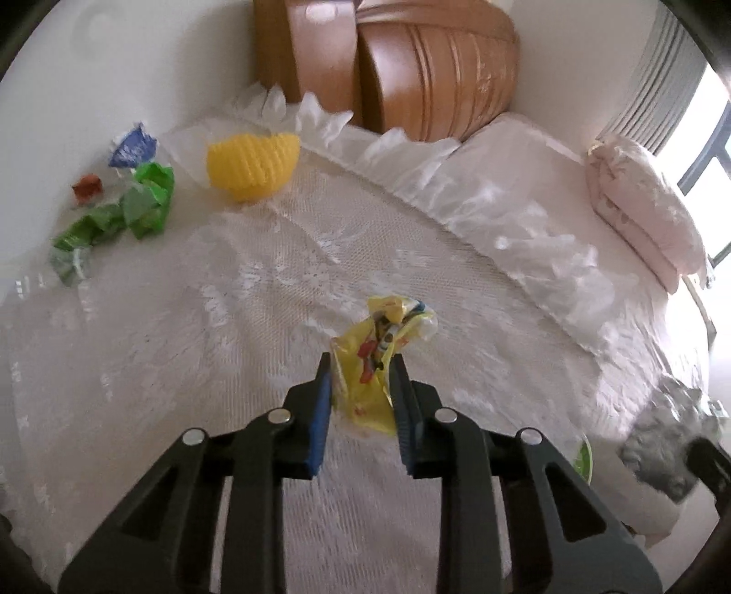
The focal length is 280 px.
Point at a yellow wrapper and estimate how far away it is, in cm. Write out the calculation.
Location: (364, 351)
Edges: (348, 424), (399, 295)
Size in pixels = √((399 - 348)² + (424 - 295)²) = 139 px
True size ≈ 6.4 cm
Depth = focal length × true size / size in pixels = 280 × 6.4 / 139 = 12.9 cm
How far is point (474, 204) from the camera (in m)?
0.229
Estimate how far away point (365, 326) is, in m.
0.132
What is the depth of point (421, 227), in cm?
21.8
